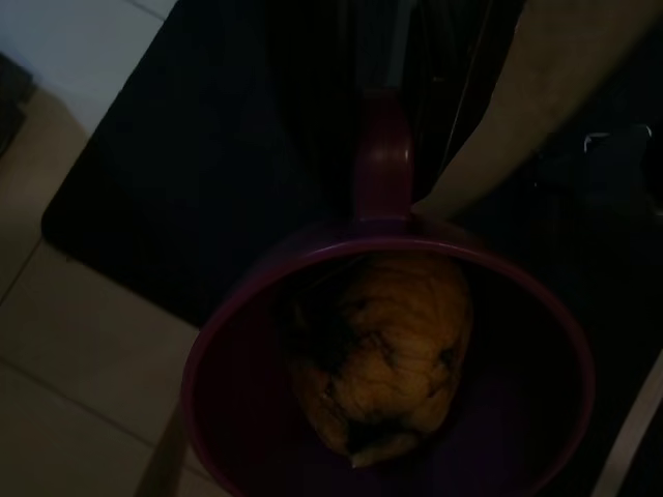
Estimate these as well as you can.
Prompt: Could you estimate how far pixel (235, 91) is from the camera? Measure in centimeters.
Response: around 57.6 centimeters

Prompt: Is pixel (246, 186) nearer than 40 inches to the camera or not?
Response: yes

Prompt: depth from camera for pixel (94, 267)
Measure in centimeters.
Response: around 54.6 centimeters

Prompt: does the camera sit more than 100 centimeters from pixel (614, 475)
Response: no

